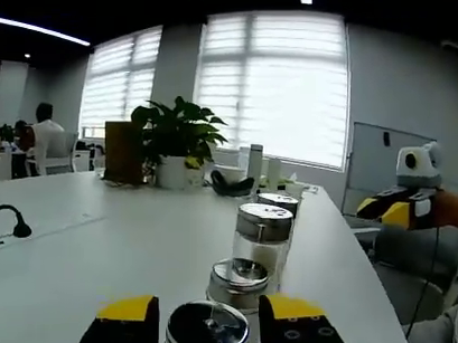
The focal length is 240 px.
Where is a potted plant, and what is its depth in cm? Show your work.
Pixel: (179, 134)
Edge pixels: (143, 152), (218, 129)
Size in the image = sqrt((218 - 143)**2 + (152 - 129)**2) = 78 px
Physical size ~ 30.4 cm
Depth = focal length * physical size / size in the image = 240 * 30.4 / 78 = 93.5 cm
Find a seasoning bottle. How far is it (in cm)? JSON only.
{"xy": [207, 331], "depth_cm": 9.9}
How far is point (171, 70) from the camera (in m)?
2.65
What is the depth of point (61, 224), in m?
0.40
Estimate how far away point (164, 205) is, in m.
0.66
